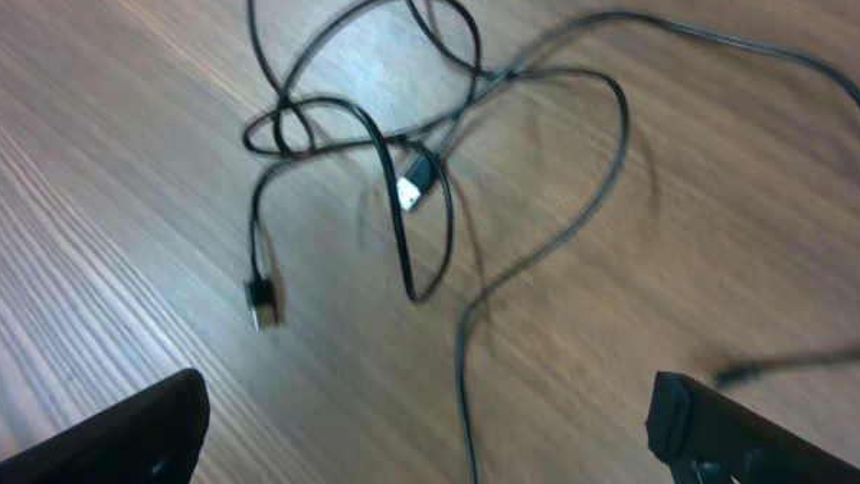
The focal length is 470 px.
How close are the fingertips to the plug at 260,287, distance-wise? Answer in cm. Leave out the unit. 20.0
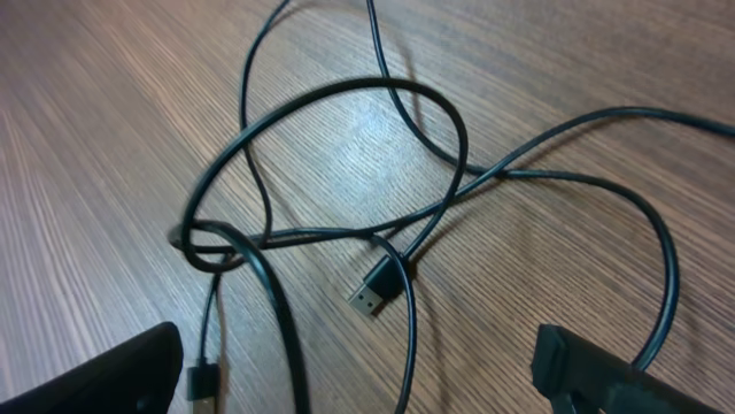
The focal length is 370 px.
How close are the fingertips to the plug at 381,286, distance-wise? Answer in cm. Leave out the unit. 8.0
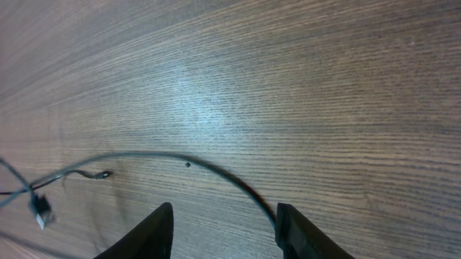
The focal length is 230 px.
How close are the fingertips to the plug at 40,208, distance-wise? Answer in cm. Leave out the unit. 40.4
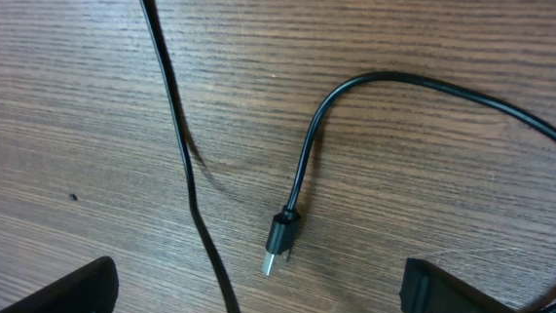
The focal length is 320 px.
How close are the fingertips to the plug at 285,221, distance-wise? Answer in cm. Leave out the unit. 4.2
